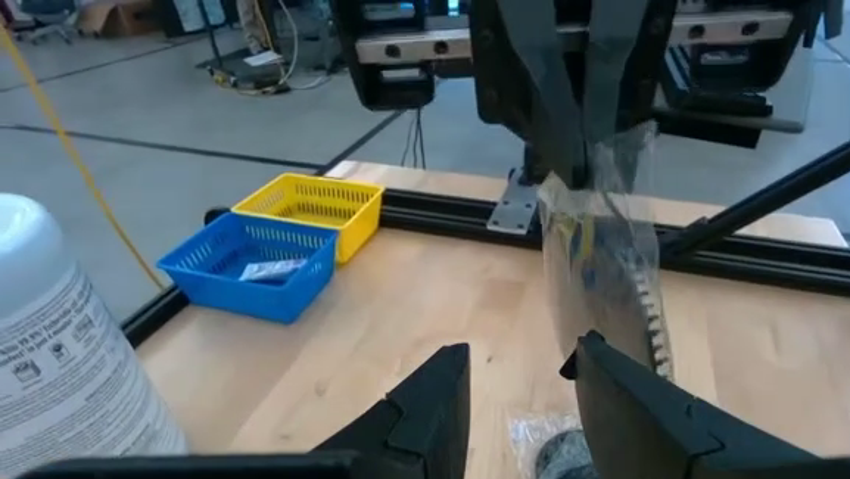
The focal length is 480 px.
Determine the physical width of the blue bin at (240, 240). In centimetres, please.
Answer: 16.4 centimetres.
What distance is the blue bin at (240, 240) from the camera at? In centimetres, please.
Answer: 57.4 centimetres.
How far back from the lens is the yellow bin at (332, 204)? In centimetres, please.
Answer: 64.5 centimetres.
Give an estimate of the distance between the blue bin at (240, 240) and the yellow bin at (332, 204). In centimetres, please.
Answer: 12.7 centimetres.
